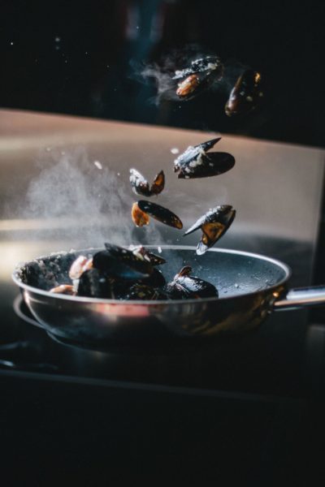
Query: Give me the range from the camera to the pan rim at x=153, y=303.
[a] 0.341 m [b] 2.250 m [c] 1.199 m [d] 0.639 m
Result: [d] 0.639 m
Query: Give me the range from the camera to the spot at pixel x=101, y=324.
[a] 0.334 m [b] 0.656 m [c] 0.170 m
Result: [b] 0.656 m
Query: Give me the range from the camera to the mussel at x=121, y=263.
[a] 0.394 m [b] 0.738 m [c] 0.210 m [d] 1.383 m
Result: [b] 0.738 m
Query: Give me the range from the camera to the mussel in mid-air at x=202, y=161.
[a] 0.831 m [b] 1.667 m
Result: [a] 0.831 m
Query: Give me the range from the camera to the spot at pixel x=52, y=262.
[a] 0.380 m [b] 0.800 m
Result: [b] 0.800 m
